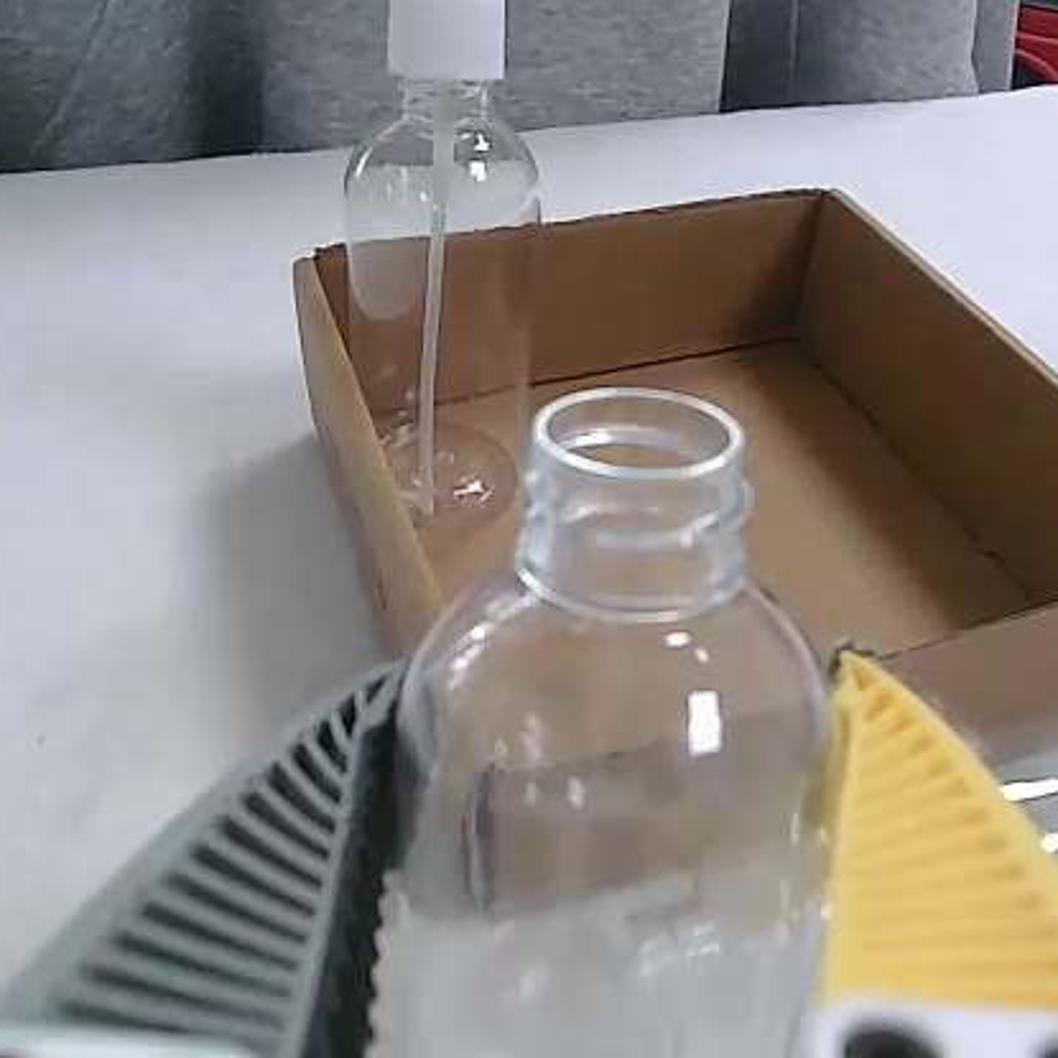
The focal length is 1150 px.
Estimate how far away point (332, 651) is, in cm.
26.4
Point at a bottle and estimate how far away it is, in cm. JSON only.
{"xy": [439, 291], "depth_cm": 25.5}
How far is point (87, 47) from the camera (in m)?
0.452
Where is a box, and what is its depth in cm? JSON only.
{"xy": [954, 521], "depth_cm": 30.7}
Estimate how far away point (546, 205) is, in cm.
46.1
